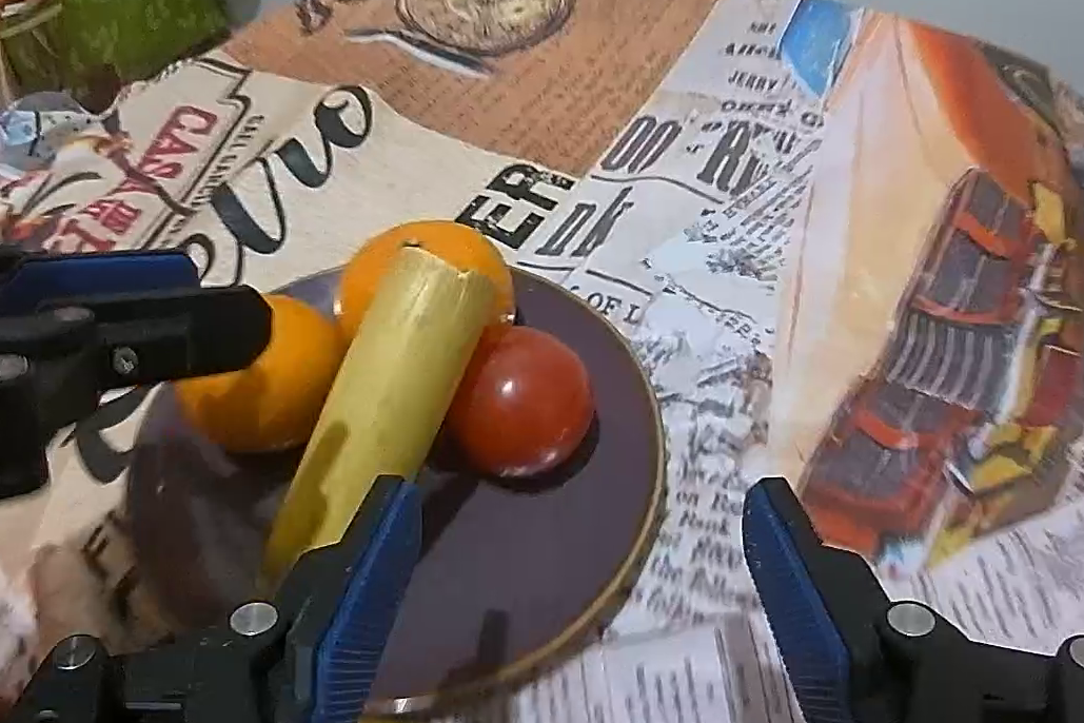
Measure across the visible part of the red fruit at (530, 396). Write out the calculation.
Physical size ≈ 4.9 cm
Edges: (491, 475), (559, 339)
Size in the image = √((559 - 491)² + (475 - 339)²) = 152 px
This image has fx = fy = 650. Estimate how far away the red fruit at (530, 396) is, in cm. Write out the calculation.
Distance from the camera = focal length × physical size / size in the image = 650 × 4.9 / 152 = 21.0 cm
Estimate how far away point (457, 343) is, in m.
0.182
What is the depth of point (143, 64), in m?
1.135
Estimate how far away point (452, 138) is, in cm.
36.6
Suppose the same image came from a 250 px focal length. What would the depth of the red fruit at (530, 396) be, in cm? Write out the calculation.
Distance from the camera = focal length × physical size / size in the image = 250 × 4.9 / 152 = 8.1 cm
